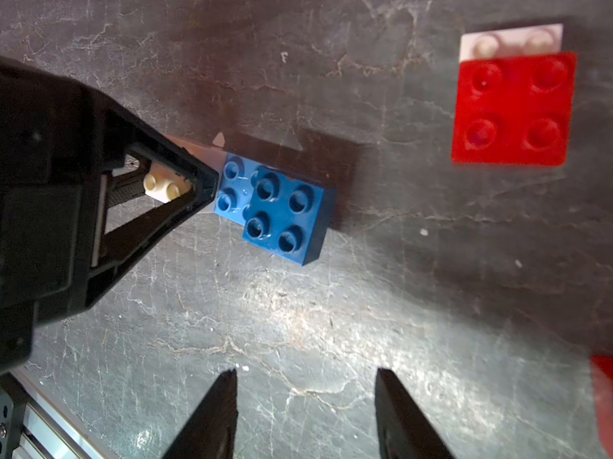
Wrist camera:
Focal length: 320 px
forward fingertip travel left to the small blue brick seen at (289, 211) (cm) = 5.6
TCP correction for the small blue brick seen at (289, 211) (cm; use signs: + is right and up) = -0.6, +2.7
